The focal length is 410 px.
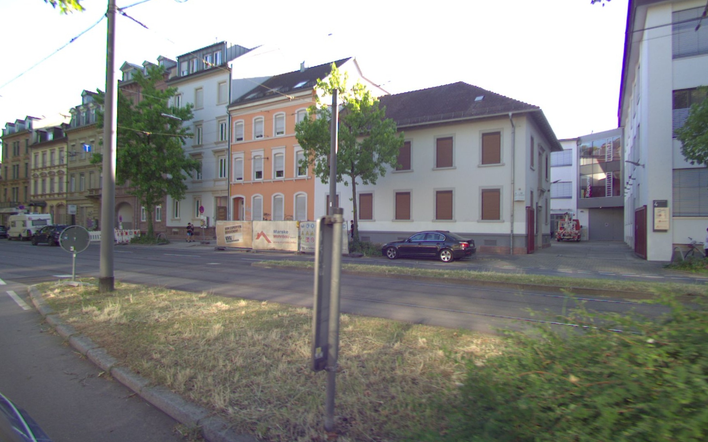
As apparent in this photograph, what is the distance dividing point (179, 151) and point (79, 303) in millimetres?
27157

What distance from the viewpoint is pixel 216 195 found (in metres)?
36.5

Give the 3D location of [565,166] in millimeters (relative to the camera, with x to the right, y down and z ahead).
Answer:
(25047, -6262, 49027)

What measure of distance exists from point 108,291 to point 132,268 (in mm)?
8453

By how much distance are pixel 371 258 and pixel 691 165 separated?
15.8m

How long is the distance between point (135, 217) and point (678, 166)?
45058mm

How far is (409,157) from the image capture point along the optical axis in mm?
26917

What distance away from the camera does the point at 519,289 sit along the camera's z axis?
34.8 ft

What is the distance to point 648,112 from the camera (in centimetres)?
2025

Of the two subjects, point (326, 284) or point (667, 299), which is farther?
point (326, 284)

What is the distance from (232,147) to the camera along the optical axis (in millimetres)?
35662

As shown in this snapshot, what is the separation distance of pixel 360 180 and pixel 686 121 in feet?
58.7

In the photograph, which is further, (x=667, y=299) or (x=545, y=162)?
(x=545, y=162)

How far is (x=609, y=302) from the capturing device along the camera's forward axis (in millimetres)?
8903

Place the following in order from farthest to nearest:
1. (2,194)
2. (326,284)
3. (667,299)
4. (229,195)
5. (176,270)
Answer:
(2,194) > (229,195) > (176,270) > (326,284) > (667,299)

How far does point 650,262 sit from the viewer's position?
65.8 ft

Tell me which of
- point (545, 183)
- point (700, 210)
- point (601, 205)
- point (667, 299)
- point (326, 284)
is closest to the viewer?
point (667, 299)

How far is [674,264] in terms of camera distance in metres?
16.8

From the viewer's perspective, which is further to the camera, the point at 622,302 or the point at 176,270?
the point at 176,270

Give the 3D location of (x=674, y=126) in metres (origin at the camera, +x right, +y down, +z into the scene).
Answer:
(15.37, -4.40, 19.87)

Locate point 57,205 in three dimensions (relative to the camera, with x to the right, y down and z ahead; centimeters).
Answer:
(-3860, -201, 5290)

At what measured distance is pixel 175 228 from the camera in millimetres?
39606

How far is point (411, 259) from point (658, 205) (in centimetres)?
1204
